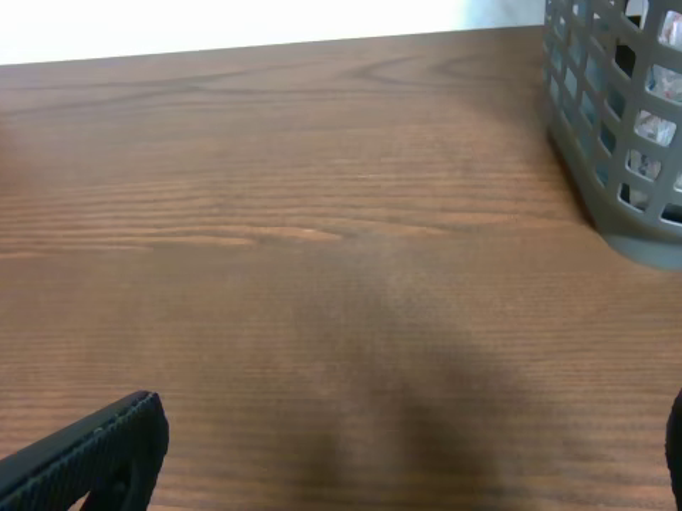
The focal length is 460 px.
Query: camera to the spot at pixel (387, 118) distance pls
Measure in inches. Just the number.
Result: 16.7
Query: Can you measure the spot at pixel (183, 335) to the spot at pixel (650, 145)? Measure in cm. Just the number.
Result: 27.6
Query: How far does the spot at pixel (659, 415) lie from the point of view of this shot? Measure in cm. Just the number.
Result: 8.1
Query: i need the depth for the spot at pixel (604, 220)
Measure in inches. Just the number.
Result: 11.1
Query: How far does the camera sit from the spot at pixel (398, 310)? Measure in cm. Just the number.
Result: 27.4
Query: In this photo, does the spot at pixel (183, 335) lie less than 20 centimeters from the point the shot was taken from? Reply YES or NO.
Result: NO
